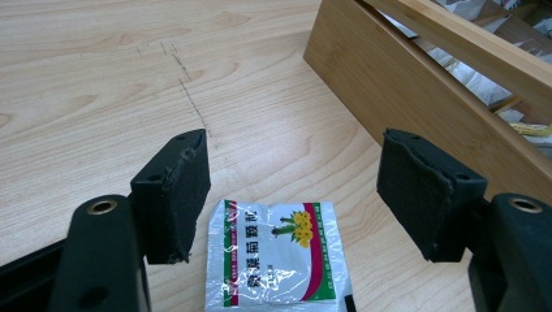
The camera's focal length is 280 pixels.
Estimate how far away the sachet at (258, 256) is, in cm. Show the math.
Actual size ≈ 7.9 cm
Opposite edges: (208, 256), (343, 256)
Size in the image = 343 − 208 = 135 px
Depth = focal length × actual size / size in the image = 280 × 7.9 / 135 = 16.4 cm
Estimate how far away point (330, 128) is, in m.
0.232
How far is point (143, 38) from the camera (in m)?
0.248
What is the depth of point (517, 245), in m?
0.056
